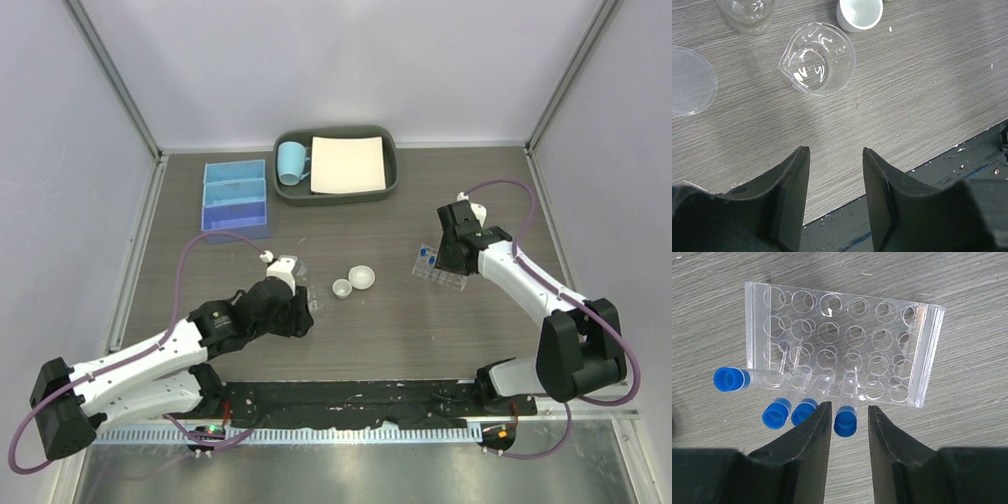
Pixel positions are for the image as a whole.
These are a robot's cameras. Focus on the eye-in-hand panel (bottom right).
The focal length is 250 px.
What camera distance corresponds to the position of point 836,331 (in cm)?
20.2

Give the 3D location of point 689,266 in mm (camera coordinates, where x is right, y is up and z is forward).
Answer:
(-115, 86, 195)

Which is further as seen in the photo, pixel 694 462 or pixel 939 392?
pixel 939 392

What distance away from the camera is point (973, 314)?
19.0 cm

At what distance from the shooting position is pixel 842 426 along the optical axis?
130 mm

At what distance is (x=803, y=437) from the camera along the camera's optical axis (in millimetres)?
93

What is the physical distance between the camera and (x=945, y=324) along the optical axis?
194 millimetres

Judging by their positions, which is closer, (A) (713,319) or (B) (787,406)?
(B) (787,406)

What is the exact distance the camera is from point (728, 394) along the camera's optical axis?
228mm

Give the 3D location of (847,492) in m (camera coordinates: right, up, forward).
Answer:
(0.008, -0.121, 0.256)

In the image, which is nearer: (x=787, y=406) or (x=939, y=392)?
(x=787, y=406)

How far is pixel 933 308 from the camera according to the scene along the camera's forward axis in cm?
18.9

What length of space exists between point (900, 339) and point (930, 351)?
0.092ft

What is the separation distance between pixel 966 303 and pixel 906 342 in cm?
5.5

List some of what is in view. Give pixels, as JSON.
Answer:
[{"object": "clear rack", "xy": [840, 326]}]

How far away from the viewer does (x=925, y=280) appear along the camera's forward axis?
18.5 centimetres

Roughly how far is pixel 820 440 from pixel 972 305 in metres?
0.163

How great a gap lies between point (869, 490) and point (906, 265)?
0.712 ft
